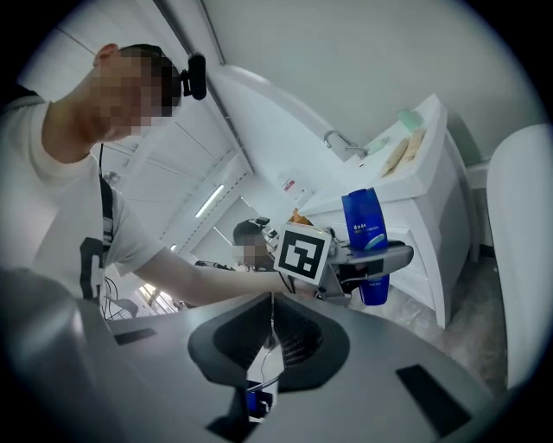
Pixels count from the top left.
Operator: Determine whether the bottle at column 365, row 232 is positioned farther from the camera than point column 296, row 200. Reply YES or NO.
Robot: NO
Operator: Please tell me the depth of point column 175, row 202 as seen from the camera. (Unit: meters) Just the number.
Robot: 2.80
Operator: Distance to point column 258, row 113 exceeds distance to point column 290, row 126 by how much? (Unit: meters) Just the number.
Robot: 0.17
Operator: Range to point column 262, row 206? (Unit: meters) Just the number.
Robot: 4.77
